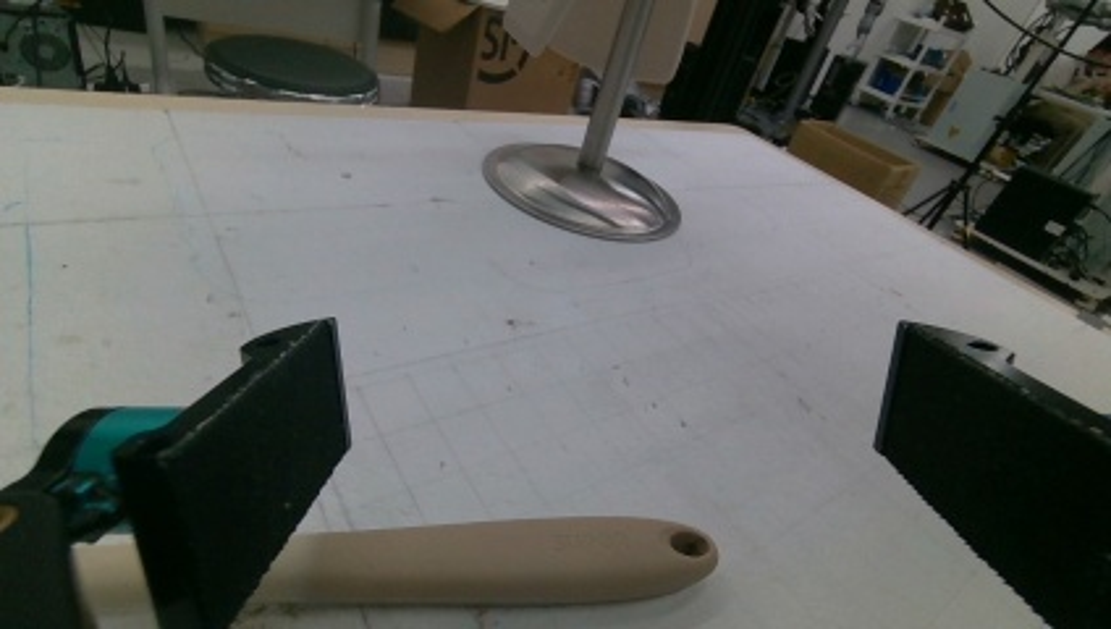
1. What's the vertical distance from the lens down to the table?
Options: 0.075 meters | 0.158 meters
0.158 meters
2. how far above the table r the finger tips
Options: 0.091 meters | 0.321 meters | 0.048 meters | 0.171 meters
0.091 meters
